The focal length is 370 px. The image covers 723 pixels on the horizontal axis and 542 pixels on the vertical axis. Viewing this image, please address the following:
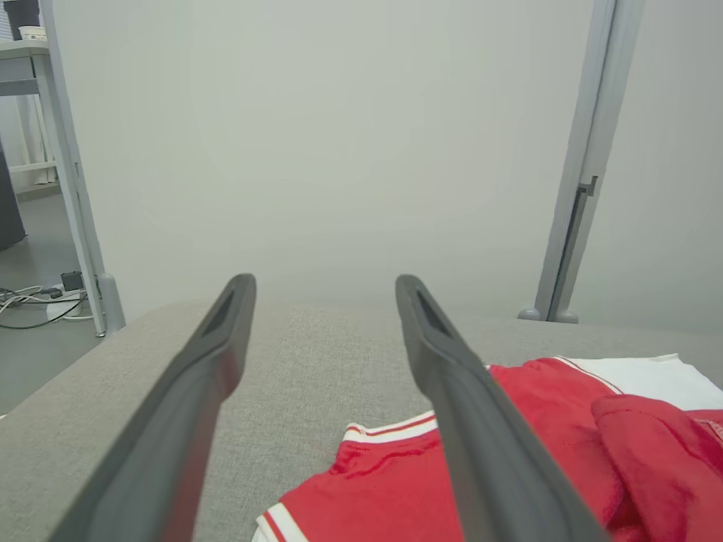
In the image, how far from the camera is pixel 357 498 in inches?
8.90

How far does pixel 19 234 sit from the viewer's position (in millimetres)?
1604

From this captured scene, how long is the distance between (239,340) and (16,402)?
1081 mm

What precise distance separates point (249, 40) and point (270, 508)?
694 millimetres

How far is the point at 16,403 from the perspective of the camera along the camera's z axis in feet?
2.552

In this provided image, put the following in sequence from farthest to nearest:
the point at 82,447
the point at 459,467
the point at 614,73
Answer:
the point at 614,73 → the point at 82,447 → the point at 459,467

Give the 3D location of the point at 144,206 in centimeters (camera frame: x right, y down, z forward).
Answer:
(-47.3, -14.0, 76.6)

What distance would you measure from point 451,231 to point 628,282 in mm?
340

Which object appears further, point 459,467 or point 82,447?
point 82,447

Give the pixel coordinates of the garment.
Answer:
(556, 444)

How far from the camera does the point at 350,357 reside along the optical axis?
37.1cm

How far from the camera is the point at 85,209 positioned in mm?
805

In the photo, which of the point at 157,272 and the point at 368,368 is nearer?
the point at 368,368

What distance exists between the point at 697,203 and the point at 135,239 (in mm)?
1100

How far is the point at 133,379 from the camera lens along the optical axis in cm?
33.4

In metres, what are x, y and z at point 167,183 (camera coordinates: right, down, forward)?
(-0.407, -0.184, 0.739)

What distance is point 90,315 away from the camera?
3.700 feet

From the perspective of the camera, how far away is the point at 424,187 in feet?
2.237
